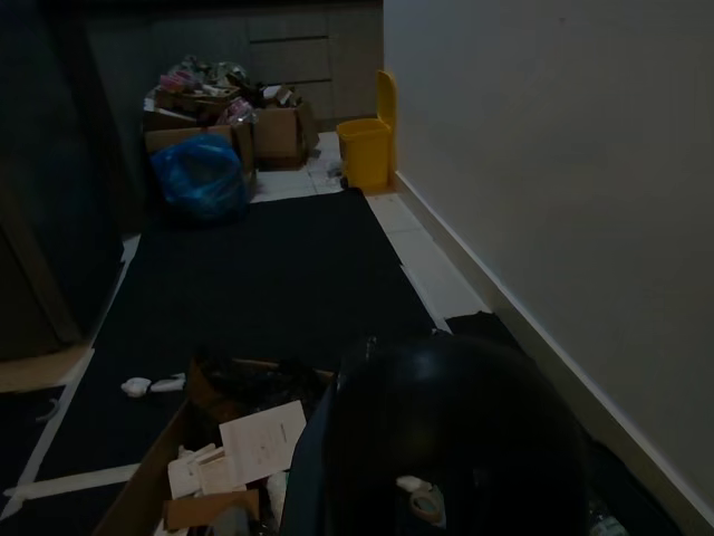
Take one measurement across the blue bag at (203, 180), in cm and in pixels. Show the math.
Real span ≈ 28.8 cm
Endpoints: (164, 195), (241, 167)
Apparent span = √((241 - 164)² + (195 - 167)²) = 82 px
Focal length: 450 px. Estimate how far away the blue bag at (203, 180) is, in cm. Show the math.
Depth = focal length × real span / apparent span = 450 × 28.8 / 82 = 158.0 cm
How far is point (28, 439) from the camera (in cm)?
88.6
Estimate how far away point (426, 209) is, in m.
1.497
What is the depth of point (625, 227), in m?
0.695
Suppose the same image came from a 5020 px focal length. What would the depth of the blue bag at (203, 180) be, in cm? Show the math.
Depth = focal length × real span / apparent span = 5020 × 28.8 / 82 = 1763.1 cm
